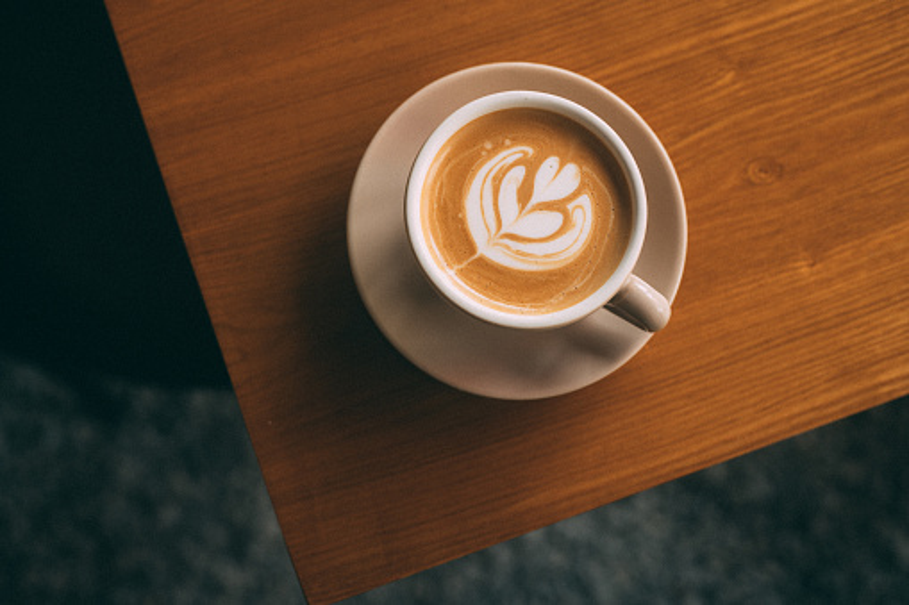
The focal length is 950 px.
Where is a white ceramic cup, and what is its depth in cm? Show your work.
Pixel: (609, 291)
Endpoints: (433, 132), (663, 325)
Apparent span = sqrt((663 - 433)^2 + (325 - 132)^2) = 300 px
Real span ≈ 12.0 cm
Depth = focal length * real span / apparent span = 950 * 12.0 / 300 = 38.0 cm
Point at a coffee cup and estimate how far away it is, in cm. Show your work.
Pixel: (531, 215)
Endpoints: (431, 134), (665, 322)
Apparent span = sqrt((665 - 431)^2 + (322 - 134)^2) = 300 px
Real span ≈ 12.3 cm
Depth = focal length * real span / apparent span = 950 * 12.3 / 300 = 39.0 cm
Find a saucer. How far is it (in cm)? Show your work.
Pixel: (454, 327)
Endpoints: (386, 120), (608, 373)
Apparent span = sqrt((608 - 386)^2 + (373 - 120)^2) = 337 px
Real span ≈ 14.4 cm
Depth = focal length * real span / apparent span = 950 * 14.4 / 337 = 40.6 cm
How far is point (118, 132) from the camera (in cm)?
51.8
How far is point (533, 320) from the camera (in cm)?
37.3
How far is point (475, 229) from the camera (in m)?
0.389
